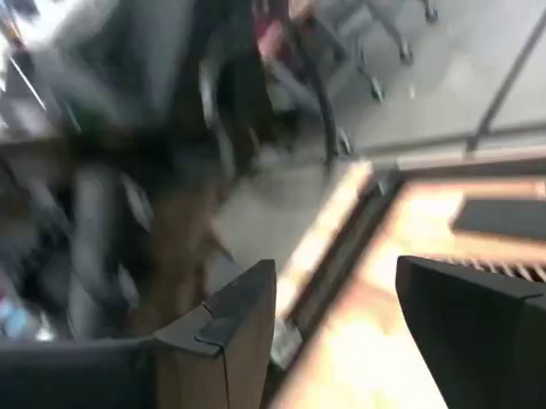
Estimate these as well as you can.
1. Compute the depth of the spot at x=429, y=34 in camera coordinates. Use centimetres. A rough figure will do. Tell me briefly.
Approximately 303 cm.
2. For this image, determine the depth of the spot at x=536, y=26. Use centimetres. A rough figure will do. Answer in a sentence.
The depth is 195 cm.
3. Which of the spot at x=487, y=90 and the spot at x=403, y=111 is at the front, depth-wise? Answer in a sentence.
The spot at x=487, y=90 is in front.
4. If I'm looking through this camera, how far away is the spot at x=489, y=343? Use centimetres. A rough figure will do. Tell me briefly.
Looks like 7 cm.
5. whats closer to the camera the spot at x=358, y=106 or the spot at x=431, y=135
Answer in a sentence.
The closer one is the spot at x=431, y=135.
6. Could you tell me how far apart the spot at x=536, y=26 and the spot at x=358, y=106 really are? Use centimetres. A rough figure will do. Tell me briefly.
About 153 cm, straight-line.
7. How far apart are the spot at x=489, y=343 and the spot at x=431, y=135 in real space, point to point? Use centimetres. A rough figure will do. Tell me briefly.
Just about 228 cm.
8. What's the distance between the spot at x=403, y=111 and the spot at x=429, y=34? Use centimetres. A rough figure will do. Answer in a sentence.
I'd say 98 cm.
